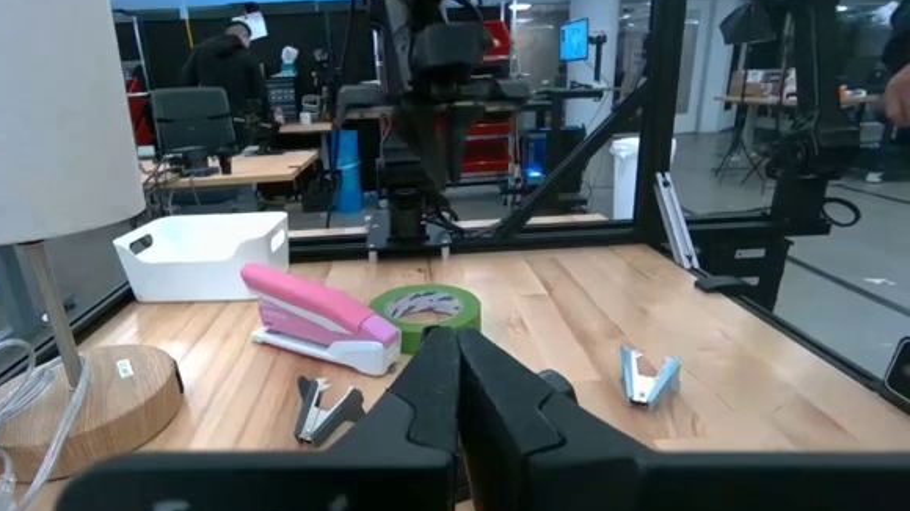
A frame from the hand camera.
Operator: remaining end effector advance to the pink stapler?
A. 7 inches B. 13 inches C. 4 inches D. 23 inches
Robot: B.
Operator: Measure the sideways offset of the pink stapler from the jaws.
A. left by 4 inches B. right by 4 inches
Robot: A.
